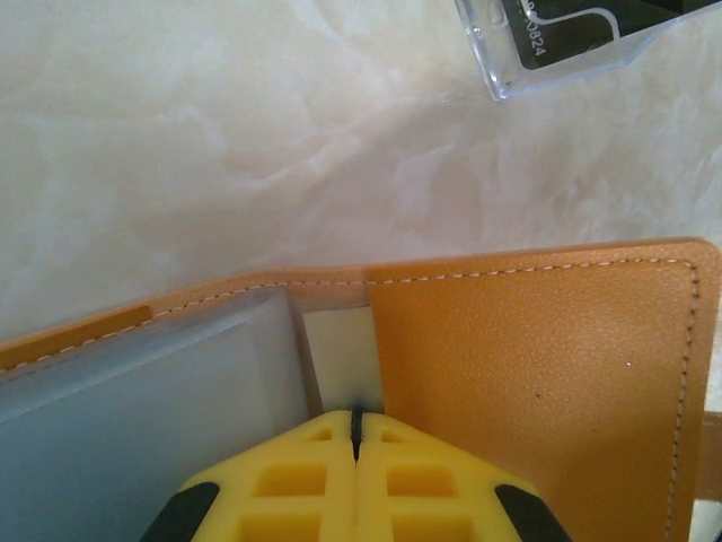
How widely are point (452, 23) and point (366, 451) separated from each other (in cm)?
9.9

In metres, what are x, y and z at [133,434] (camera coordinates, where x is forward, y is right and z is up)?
(0.079, -0.040, -0.029)

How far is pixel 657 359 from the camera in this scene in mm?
78

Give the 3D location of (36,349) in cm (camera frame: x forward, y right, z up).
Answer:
(6.8, -4.9, -1.2)

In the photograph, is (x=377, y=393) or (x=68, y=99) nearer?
(x=68, y=99)

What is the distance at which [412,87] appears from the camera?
0.338 feet

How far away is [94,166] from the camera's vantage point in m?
0.070

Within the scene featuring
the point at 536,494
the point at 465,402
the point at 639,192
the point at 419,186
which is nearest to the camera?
the point at 536,494

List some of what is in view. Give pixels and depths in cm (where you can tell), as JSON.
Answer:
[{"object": "clear plastic tray", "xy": [496, 68]}, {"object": "pale strip", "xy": [339, 356], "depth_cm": 9.1}, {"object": "dark credit card", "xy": [587, 23], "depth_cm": 10.5}, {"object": "card holder", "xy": [542, 373], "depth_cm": 8.2}]

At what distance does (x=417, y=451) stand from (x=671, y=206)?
0.613 ft

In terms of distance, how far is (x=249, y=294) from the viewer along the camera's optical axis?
88mm

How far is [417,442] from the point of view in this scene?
0.077 m

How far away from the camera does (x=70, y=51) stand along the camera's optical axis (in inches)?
2.60

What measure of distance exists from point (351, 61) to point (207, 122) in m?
0.034

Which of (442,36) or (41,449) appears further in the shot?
(442,36)

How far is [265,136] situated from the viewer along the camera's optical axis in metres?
0.085

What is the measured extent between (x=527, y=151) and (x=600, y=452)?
8.4 centimetres

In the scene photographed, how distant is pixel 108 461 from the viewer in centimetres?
7.7
